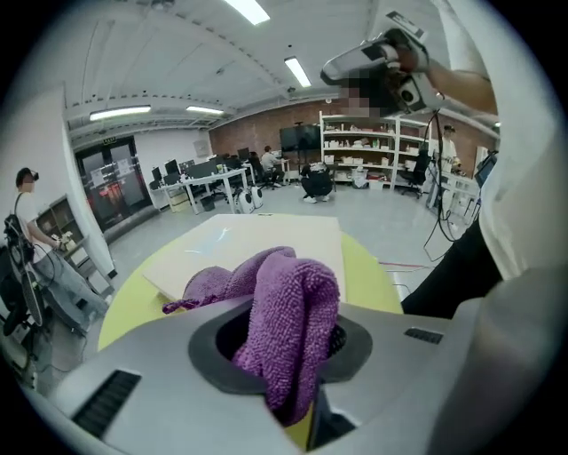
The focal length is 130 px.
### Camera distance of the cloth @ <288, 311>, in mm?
50 mm

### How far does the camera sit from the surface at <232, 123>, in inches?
152.6 in

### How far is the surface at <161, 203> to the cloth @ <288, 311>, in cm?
503.9 cm

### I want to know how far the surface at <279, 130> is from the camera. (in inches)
141.8 in

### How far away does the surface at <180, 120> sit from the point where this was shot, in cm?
289.2 cm

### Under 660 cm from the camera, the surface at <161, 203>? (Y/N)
Y

